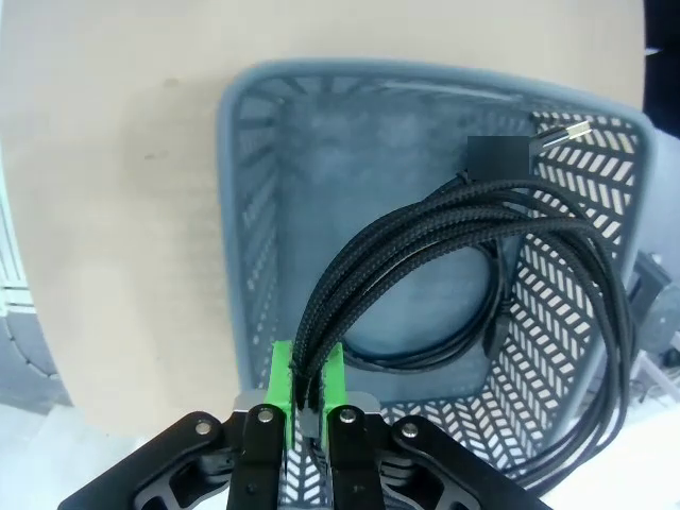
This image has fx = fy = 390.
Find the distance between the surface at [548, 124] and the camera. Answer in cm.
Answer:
23.8
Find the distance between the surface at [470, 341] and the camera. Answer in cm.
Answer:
32.6
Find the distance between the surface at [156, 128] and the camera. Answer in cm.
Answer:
27.0
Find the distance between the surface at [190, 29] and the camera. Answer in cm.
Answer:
23.8
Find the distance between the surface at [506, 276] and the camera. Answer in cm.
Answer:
30.8
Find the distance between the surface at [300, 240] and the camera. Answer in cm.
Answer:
31.0
